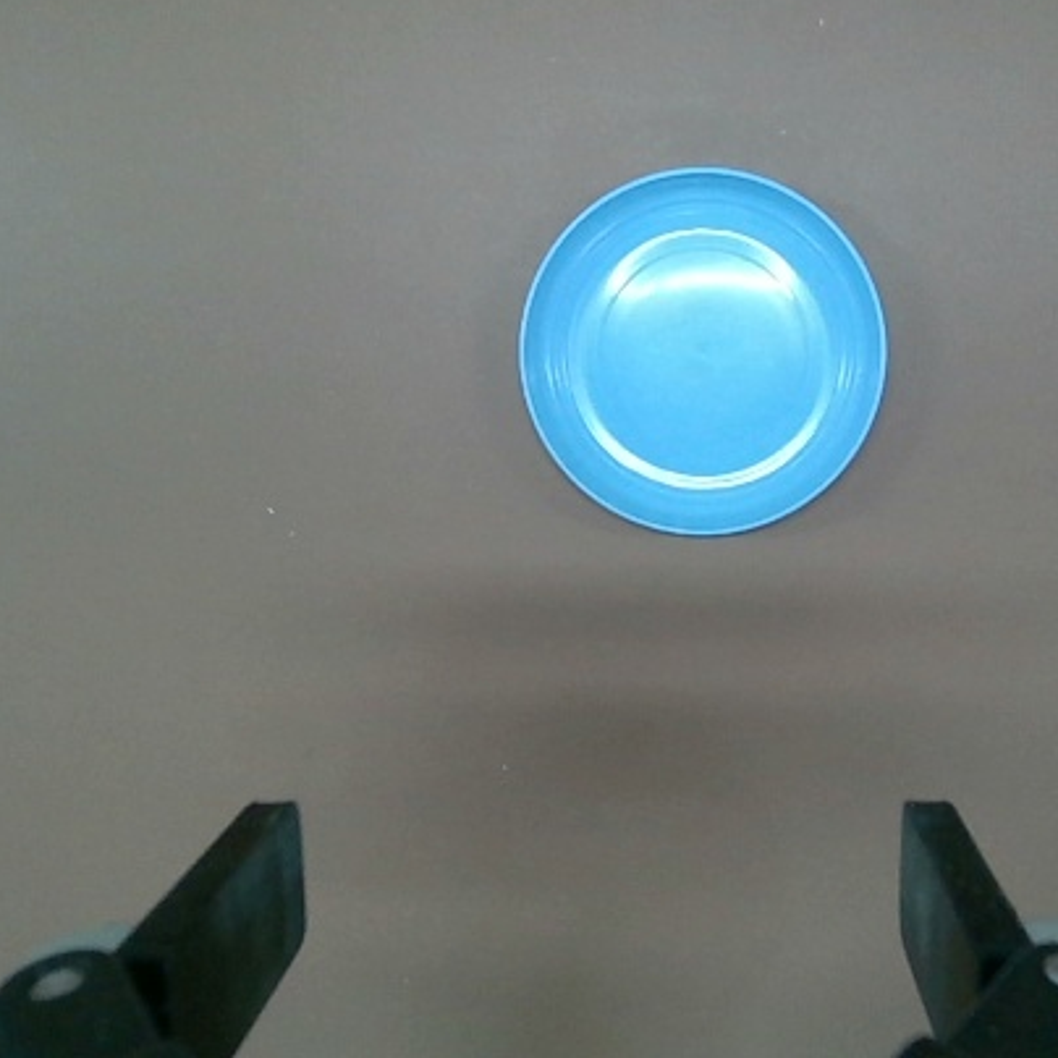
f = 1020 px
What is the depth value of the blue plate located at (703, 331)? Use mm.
561 millimetres.
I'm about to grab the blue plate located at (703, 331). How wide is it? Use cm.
19.8 centimetres.
